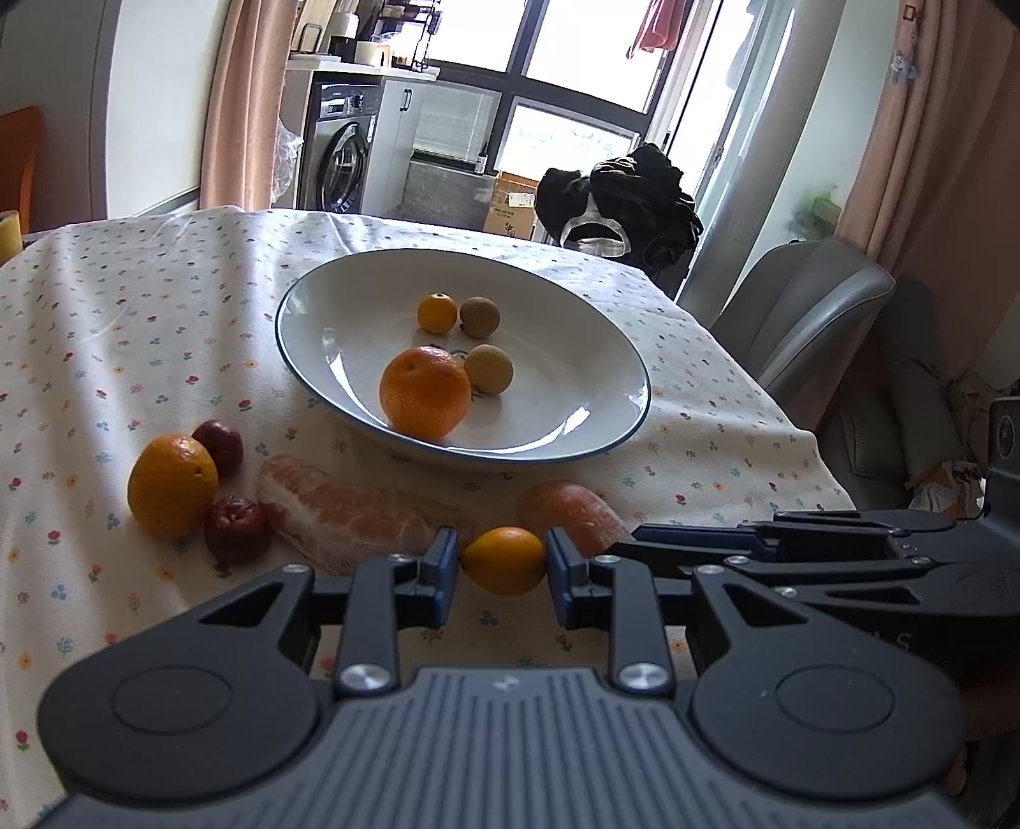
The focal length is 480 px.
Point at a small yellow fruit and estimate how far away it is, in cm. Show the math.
Location: (504, 559)
Edges: (500, 527), (505, 595)
Span in pixels = sqrt((505 - 500)^2 + (595 - 527)^2) = 68 px
Physical span: about 2.0 cm
Depth = focal length * physical span / span in pixels = 480 * 2.0 / 68 = 14.1 cm
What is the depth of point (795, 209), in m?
1.038
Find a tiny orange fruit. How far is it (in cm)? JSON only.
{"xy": [171, 484], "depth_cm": 13.7}
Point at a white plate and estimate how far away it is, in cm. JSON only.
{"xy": [575, 398], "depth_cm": 28.0}
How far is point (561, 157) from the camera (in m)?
2.446
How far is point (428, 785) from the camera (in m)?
0.039
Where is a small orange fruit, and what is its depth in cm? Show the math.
Location: (422, 387)
Edges: (381, 377), (468, 406)
Span in pixels = sqrt((468 - 381)^2 + (406 - 377)^2) = 92 px
Physical span: about 4.2 cm
Depth = focal length * physical span / span in pixels = 480 * 4.2 / 92 = 21.9 cm
